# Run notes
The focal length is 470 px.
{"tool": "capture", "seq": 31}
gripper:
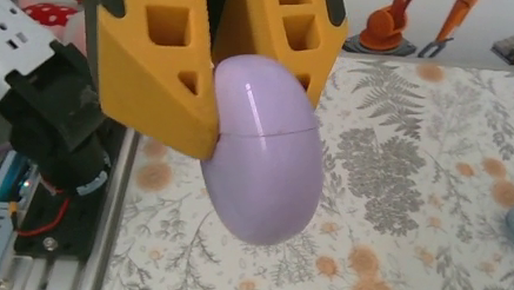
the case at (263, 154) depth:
104 mm
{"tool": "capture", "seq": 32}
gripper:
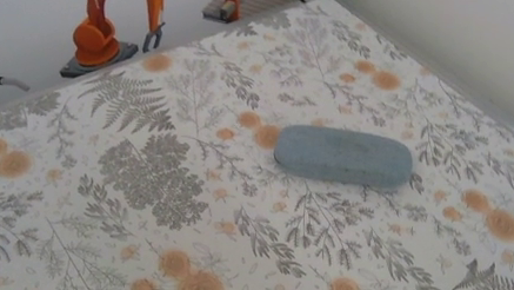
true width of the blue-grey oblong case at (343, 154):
62 mm
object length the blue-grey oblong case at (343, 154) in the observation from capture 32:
158 mm
